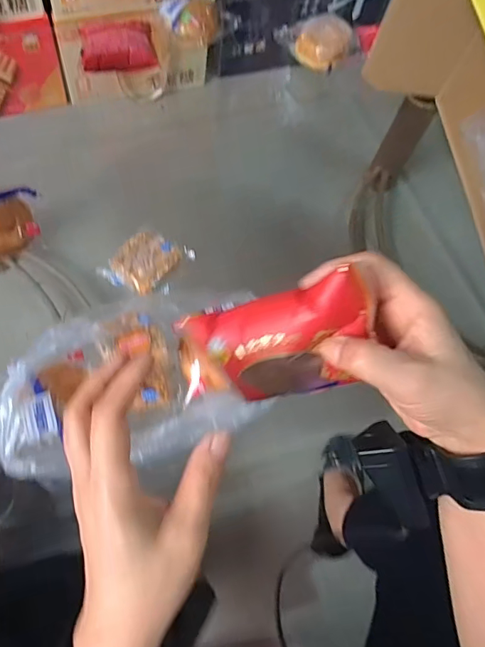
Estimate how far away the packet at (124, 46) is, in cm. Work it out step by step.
Edge pixels: (80, 53), (157, 53)
Real size ~ 11.7 cm
Size in pixels = 157 - 80 = 77 px
Focal length ~ 460 px
Depth = focal length * real size / size in pixels = 460 * 11.7 / 77 = 69.9 cm
